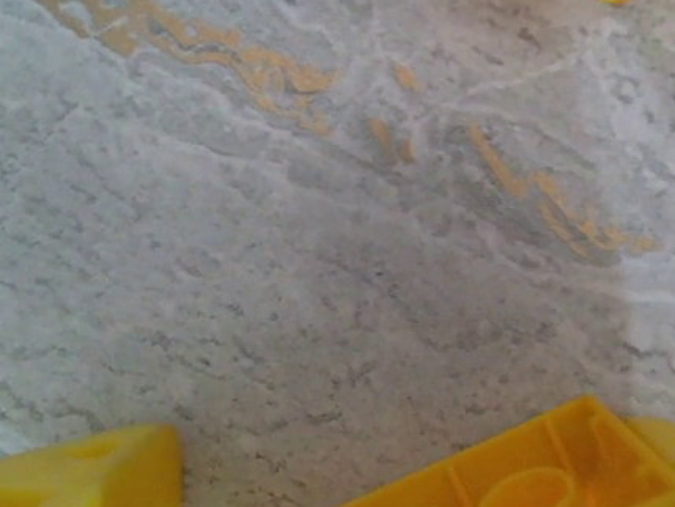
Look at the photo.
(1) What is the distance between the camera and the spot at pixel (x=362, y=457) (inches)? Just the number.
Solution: 3.8
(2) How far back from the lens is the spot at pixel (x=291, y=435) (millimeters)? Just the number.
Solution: 96
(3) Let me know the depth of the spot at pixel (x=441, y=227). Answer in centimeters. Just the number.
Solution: 9.1
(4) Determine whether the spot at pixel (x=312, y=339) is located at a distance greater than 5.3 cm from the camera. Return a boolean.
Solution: True
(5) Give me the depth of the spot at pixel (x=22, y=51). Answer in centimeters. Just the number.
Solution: 9.4
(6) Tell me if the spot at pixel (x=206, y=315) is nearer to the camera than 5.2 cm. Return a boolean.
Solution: False
